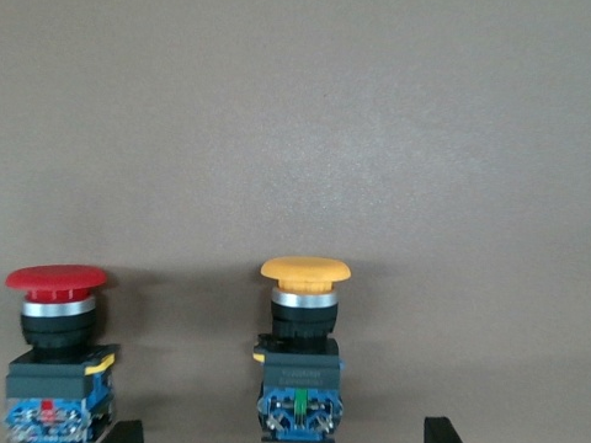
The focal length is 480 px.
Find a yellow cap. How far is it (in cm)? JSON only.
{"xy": [303, 276], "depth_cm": 20.3}
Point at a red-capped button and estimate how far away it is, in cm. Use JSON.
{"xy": [51, 283], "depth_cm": 19.5}
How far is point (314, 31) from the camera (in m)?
0.22
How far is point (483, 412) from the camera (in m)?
0.24
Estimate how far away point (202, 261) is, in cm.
22.7
